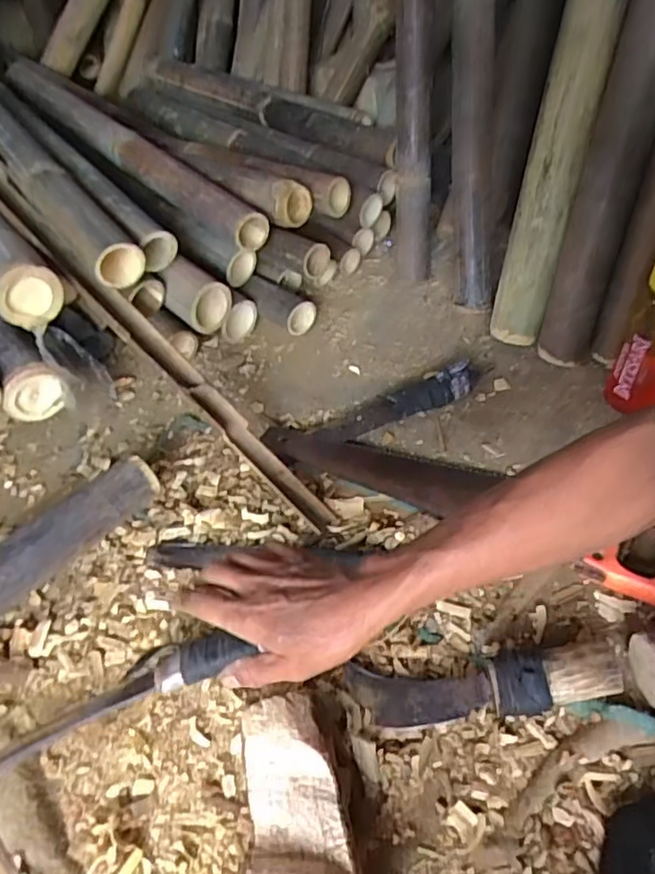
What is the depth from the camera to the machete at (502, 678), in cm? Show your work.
Edge pixels: (348, 694), (626, 669)
Actual size parallel to the image plane ~ 24.4 cm
Apparent size = sqrt((626 - 348)**2 + (694 - 669)**2) = 279 px
Focal length ~ 610 px
Depth = focal length * actual size / apparent size = 610 * 24.4 / 279 = 53.3 cm
